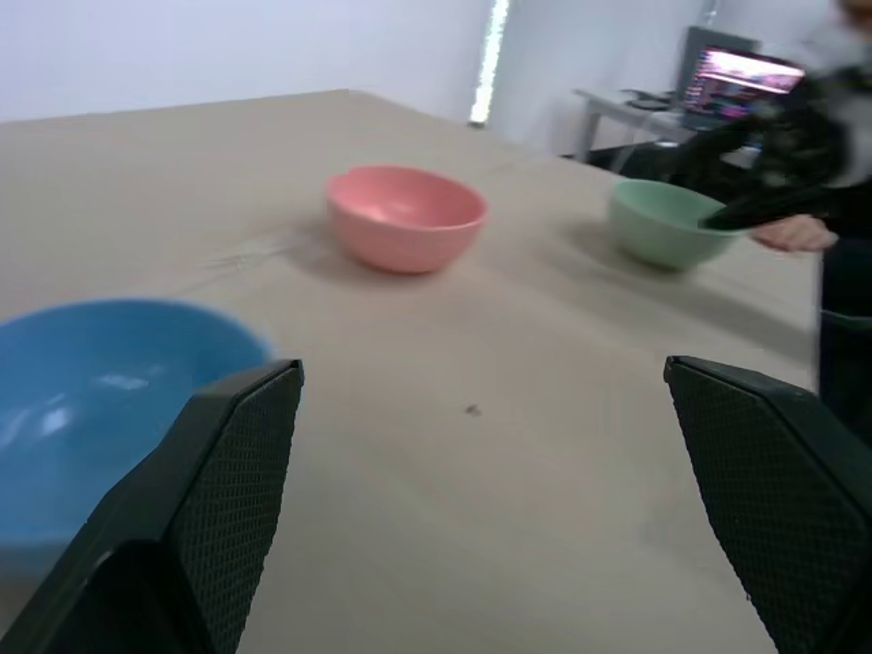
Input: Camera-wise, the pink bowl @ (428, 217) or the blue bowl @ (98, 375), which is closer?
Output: The blue bowl.
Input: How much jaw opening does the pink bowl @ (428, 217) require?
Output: Roughly 0.111 m.
